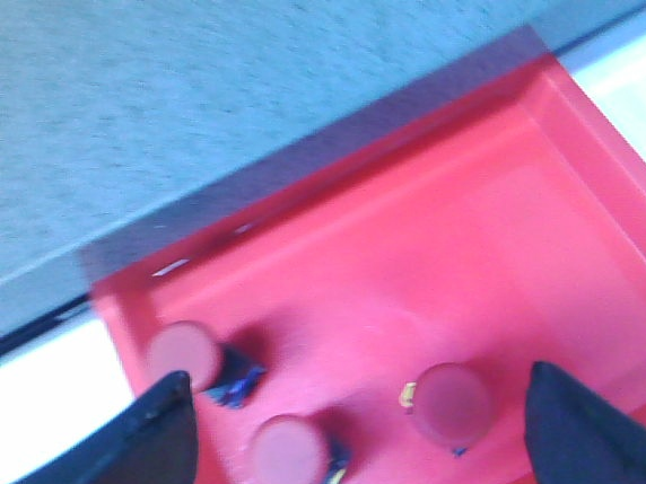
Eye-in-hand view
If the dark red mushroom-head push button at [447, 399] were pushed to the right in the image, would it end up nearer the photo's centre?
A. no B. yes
A. no
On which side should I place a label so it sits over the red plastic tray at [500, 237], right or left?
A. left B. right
B. right
